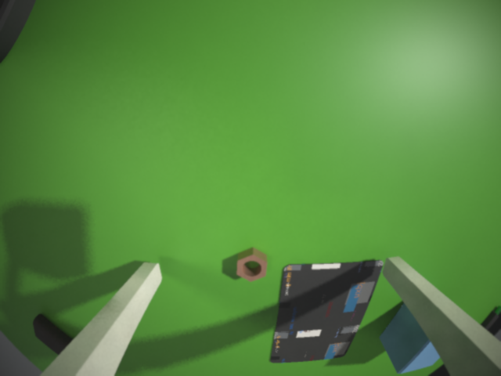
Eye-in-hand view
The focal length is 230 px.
gripper lateral delta to the card:
right 2.7 cm
wrist image vertical delta from the gripper axis to the cube:
down 5.2 cm
fingertips to the nut:
1.2 cm
the cube left-right offset from the fingertips:
right 8.2 cm
gripper approach offset of the card:
0.7 cm
the charger at pixel 50,334 sideways distance from gripper:
left 18.7 cm
EE-frame vertical error the charger at pixel 50,334:
down 9.3 cm
